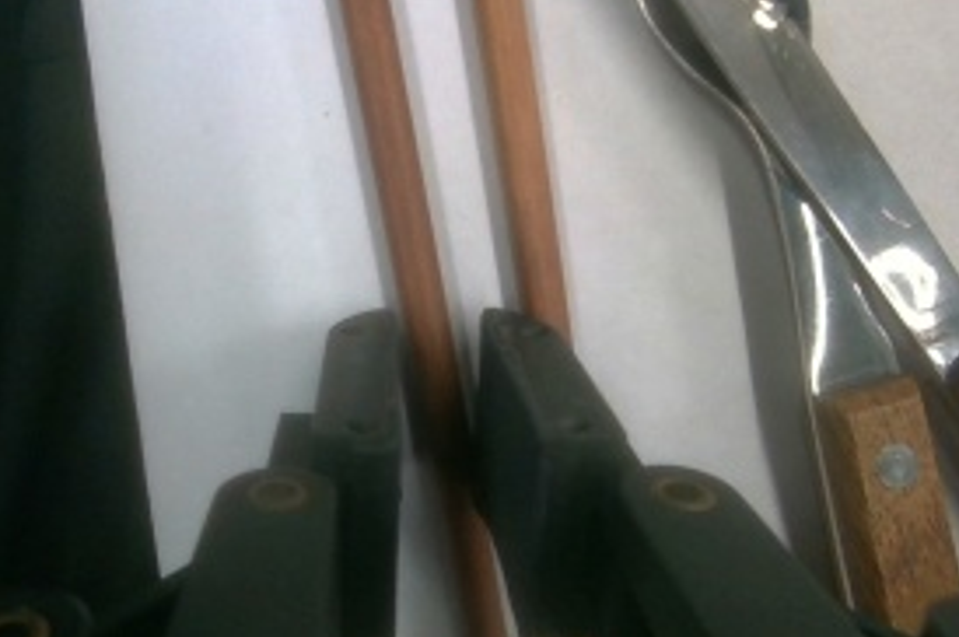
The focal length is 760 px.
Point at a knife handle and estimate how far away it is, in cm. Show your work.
Location: (897, 554)
Edge pixels: (838, 519), (944, 497)
Size in the image = √((944 - 838)² + (519 - 497)²) = 108 px
Physical size ≈ 1.3 cm
Depth = focal length · physical size / size in the image = 760 · 1.3 / 108 = 9.1 cm
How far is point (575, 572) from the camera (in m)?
0.071
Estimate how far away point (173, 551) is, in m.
0.108
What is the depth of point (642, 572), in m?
0.061
